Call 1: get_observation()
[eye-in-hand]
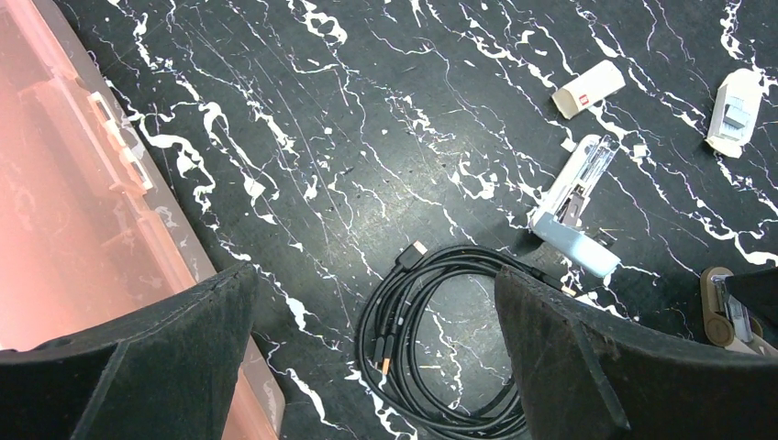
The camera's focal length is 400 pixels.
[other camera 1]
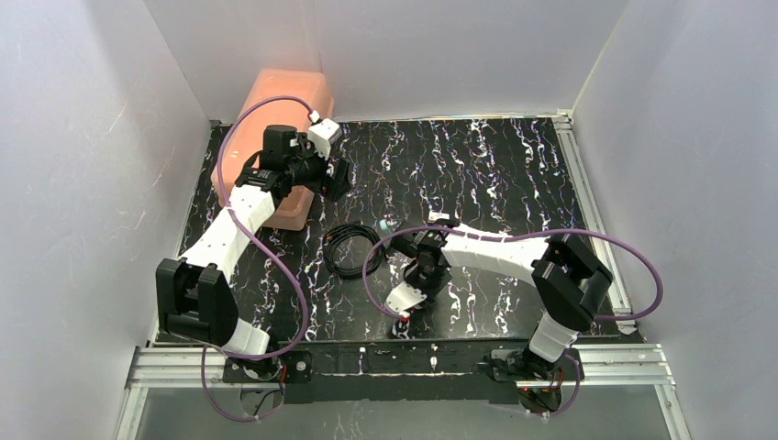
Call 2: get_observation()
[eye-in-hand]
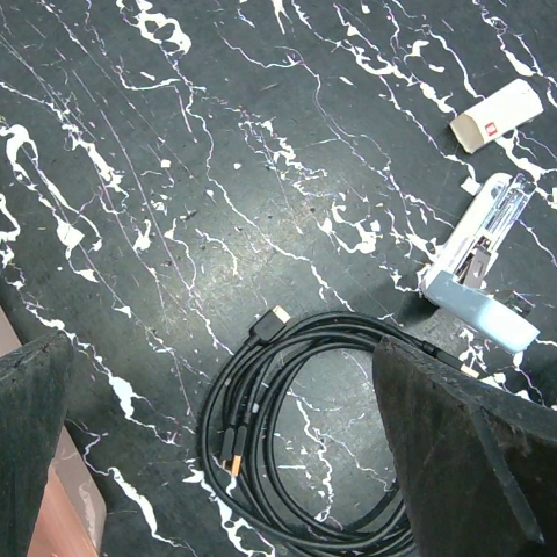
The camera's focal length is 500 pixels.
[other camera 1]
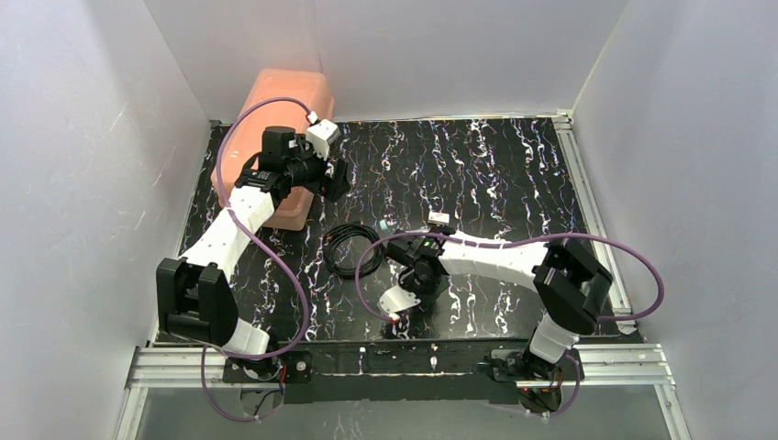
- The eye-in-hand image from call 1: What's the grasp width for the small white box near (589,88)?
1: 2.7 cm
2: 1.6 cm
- 1: 2.7 cm
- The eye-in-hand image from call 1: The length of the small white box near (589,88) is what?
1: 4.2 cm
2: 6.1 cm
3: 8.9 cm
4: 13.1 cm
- 2: 6.1 cm
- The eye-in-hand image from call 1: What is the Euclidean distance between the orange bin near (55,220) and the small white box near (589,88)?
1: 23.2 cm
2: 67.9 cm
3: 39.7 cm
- 3: 39.7 cm
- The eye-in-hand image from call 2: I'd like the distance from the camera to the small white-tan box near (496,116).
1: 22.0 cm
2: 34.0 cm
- 2: 34.0 cm
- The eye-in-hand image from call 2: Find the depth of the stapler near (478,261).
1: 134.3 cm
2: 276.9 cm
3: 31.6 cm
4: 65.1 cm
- 3: 31.6 cm
